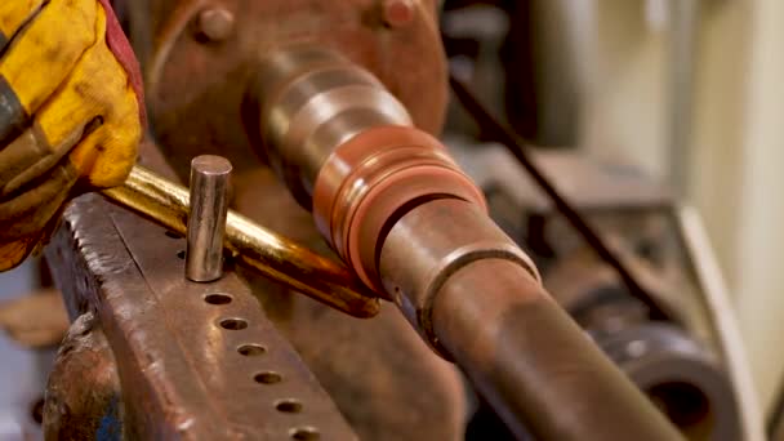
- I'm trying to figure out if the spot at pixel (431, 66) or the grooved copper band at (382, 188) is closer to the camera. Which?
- The grooved copper band at (382, 188)
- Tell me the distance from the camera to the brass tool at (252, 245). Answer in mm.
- 974 mm
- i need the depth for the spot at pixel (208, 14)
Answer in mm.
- 1104 mm
